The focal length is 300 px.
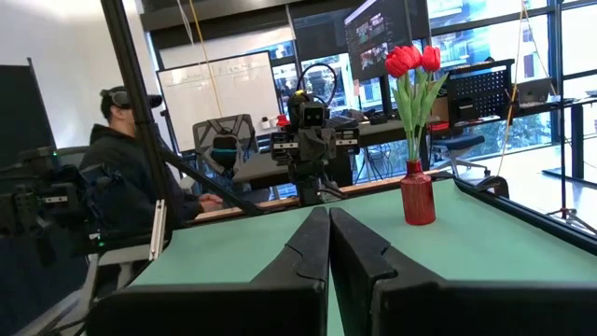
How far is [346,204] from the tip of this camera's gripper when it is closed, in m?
0.662

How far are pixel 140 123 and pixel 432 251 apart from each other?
0.695 metres

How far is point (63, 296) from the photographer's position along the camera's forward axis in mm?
2337

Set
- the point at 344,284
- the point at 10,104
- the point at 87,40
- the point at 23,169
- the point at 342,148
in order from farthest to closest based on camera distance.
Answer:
the point at 87,40 > the point at 10,104 > the point at 23,169 > the point at 342,148 > the point at 344,284

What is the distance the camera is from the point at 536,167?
3365mm

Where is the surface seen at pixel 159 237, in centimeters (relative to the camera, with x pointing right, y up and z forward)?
(-34.6, -16.6, 71.6)

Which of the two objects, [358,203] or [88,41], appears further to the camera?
[88,41]

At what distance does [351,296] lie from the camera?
0.248 ft

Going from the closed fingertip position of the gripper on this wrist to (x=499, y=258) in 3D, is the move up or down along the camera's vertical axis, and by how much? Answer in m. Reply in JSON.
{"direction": "down", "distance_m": 0.113}

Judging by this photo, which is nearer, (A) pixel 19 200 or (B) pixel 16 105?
(A) pixel 19 200

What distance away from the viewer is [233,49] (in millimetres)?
3508

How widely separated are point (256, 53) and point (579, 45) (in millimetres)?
3997

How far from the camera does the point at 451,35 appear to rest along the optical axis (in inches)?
144.09

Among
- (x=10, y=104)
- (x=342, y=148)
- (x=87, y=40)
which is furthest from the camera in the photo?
(x=87, y=40)

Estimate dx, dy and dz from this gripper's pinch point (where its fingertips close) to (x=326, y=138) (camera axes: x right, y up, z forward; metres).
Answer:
(0.031, 0.075, 0.480)

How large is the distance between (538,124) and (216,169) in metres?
3.766

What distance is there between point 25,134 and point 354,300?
2.880 metres

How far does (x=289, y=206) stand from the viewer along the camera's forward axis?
0.830 meters

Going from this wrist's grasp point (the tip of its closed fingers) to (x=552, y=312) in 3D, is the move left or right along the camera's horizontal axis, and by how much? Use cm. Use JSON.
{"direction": "right", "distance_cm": 1.9}

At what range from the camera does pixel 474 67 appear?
7.181 ft

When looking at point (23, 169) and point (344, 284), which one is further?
point (23, 169)

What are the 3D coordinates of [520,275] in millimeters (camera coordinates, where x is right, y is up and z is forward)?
(280, -141, 390)

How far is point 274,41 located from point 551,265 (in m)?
3.554

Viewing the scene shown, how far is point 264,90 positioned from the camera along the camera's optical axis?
11.112ft

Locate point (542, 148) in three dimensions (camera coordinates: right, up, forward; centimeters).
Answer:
(305.7, 24.3, 385.8)

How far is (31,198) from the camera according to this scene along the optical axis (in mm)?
692

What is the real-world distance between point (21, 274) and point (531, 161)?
4.987 m
